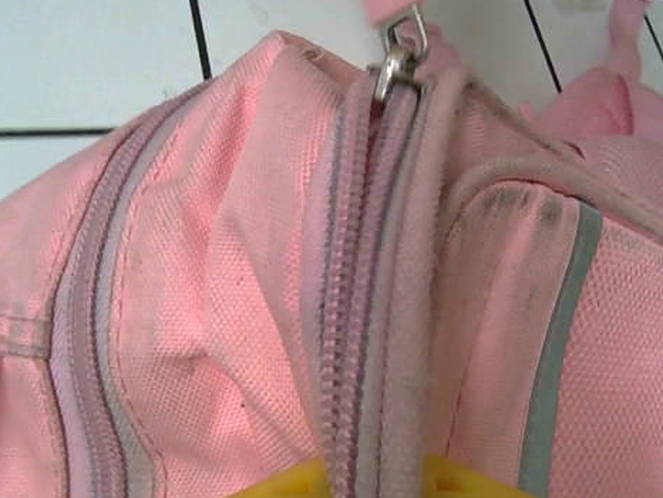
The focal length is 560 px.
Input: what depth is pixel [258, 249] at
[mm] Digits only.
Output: 98
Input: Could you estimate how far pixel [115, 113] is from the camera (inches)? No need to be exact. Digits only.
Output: 9
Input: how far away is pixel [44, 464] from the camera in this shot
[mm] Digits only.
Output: 116
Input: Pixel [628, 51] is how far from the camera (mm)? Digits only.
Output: 356
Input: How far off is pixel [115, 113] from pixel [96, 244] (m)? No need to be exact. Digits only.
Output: 0.14
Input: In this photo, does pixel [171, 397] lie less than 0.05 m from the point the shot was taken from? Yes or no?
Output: No.
